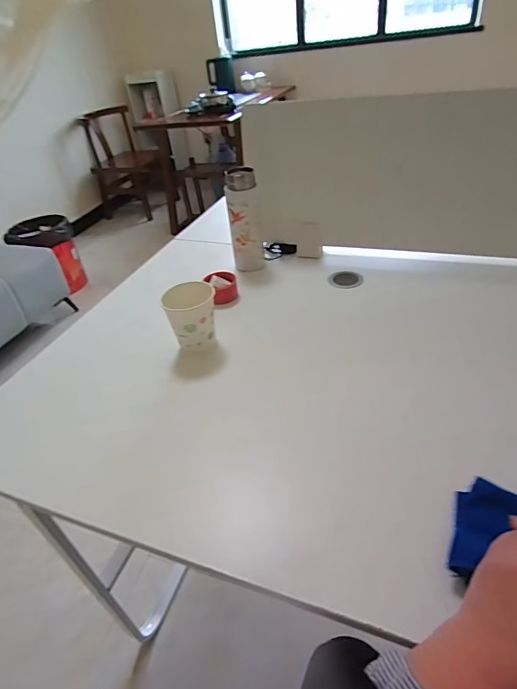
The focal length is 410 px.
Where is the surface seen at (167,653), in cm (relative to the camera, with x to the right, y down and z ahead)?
(-20.6, 69.8, 91.8)

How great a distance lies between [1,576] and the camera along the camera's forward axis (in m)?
1.107

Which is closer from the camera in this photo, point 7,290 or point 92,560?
point 92,560

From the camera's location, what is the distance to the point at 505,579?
0.843 feet

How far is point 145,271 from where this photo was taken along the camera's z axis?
0.782 metres

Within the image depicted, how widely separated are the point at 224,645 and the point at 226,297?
81.3 cm

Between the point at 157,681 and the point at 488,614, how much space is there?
3.039ft

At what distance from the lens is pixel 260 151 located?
74.5 centimetres

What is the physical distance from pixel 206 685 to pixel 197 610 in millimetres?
141

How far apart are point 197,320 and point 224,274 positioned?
0.575 feet

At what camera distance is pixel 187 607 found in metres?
0.969

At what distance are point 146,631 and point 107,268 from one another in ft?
7.242

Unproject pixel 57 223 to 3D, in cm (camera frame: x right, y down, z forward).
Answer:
(-110.5, -66.6, 223.6)

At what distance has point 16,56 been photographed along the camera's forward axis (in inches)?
69.86

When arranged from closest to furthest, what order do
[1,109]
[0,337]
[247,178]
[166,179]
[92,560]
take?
[247,178], [92,560], [0,337], [1,109], [166,179]

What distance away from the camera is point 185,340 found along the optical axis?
562 millimetres

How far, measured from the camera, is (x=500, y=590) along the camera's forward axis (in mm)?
254

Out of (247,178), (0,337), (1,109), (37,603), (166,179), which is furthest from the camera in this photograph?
(166,179)

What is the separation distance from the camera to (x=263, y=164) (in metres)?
0.756

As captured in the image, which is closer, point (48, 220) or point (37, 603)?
point (37, 603)

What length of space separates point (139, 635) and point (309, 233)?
905 mm

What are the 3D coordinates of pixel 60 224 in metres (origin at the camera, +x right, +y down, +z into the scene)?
(-1.071, -0.647, 2.197)
